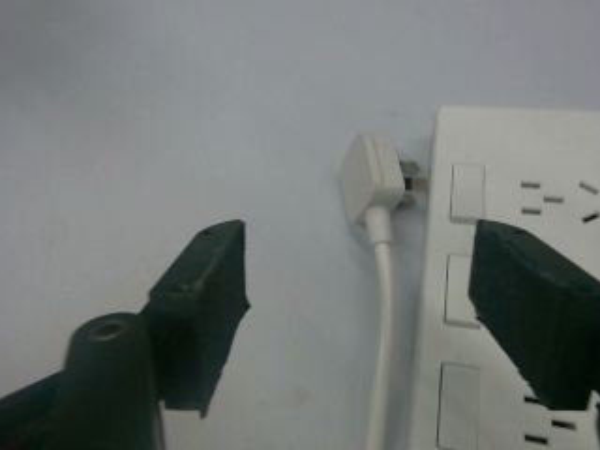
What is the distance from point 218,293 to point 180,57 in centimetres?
25.4

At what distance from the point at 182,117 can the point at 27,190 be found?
0.358 feet

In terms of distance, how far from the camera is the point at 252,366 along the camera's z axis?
19.2cm

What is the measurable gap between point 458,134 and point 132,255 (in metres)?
0.184

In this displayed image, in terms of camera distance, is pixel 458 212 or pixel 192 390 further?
pixel 458 212

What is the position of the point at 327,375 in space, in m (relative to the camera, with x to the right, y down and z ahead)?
(0.012, 0.068, 0.183)

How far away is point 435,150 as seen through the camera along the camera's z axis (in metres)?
0.191

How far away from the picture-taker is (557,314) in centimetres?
6.8

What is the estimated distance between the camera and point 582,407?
6.9 centimetres

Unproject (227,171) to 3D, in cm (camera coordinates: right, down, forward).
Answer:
(-4.2, -3.1, 24.0)

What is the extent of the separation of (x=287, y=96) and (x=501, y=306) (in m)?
0.201

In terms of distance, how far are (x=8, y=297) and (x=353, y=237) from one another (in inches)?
7.76

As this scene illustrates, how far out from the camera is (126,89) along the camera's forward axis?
0.938 ft

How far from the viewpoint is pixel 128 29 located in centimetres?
31.1

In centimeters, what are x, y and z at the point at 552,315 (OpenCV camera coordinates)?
(4.4, 1.6, 6.9)

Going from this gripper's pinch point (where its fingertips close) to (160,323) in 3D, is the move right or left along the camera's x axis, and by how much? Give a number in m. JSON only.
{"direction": "left", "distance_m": 0.038}

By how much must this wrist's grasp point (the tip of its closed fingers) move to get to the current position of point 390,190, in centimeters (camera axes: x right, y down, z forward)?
(2.5, -2.2, 6.7)

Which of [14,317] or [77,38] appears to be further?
[77,38]

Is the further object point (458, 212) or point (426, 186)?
point (426, 186)

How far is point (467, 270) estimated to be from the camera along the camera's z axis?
6.50 inches

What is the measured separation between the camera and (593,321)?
0.066 meters

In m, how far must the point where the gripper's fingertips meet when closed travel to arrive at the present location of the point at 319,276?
0.093

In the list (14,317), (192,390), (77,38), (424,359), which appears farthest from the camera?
(77,38)

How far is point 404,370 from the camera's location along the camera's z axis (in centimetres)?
17.6

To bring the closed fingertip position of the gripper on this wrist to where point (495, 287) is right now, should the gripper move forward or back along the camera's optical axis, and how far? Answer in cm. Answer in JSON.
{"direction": "back", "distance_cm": 2.5}

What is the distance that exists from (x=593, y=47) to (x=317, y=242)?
0.191 m

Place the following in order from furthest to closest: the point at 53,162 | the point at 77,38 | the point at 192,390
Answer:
the point at 77,38, the point at 53,162, the point at 192,390
